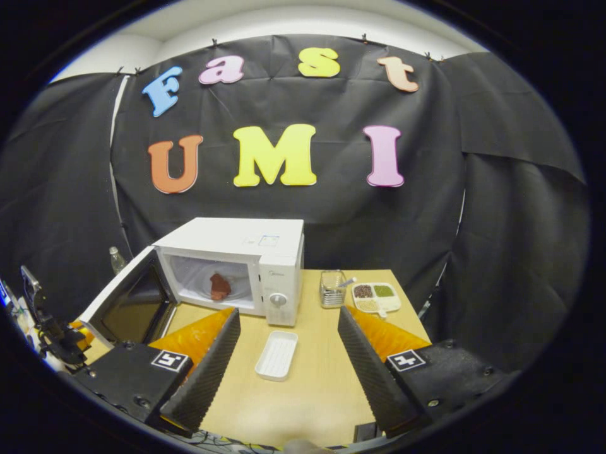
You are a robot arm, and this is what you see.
| 3D dist the point at (444, 284) to the food at (219, 286) (centimeters) | 117 |
| distance from camera to the food at (219, 286) (centimeters) | 61 |
| depth order the point at (444, 284) vs the point at (304, 355) - farther | point at (444, 284) |
| closer to camera (the point at (429, 211) vs the point at (372, 364)) | point at (372, 364) |
